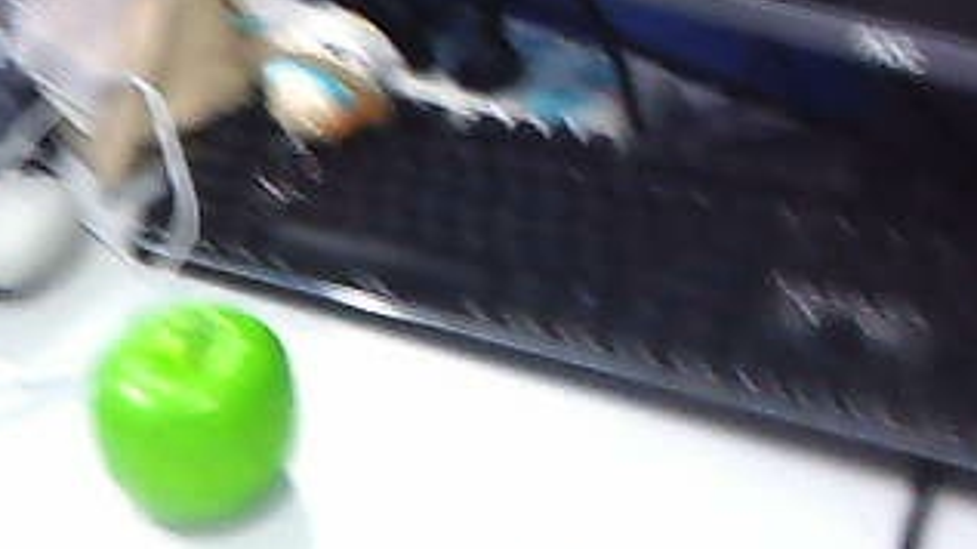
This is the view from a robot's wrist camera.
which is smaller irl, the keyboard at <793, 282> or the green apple The green apple.
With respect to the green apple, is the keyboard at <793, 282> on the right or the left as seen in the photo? Right.
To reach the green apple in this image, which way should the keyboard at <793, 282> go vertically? Down.
